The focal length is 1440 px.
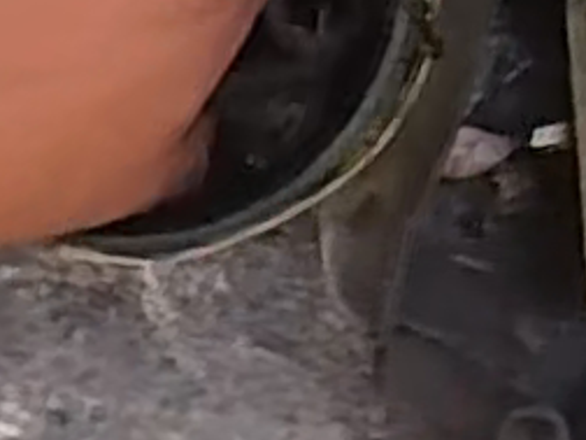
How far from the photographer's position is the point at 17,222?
36.1 cm

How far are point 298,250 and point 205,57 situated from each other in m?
0.245

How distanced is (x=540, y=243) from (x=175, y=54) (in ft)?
0.955

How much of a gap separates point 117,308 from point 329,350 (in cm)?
9.2

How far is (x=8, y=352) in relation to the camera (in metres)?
0.624

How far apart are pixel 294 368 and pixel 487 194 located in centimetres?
11.3

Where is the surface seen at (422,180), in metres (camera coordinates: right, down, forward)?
(0.047, -0.014, 0.527)

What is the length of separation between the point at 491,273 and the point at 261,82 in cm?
20.0

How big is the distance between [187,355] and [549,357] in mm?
154

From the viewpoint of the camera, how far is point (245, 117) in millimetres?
464

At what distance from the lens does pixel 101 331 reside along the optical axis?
622 millimetres

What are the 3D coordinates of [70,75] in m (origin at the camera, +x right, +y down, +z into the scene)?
(-0.053, -0.035, 0.352)

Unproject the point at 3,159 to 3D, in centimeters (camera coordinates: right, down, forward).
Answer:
(-6.8, -1.4, 35.0)

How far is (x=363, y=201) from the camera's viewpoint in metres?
0.545

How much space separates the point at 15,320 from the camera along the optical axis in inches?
24.49

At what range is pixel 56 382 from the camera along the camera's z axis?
2.051 feet

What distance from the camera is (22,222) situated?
14.26 inches

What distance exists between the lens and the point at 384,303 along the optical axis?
0.528 metres
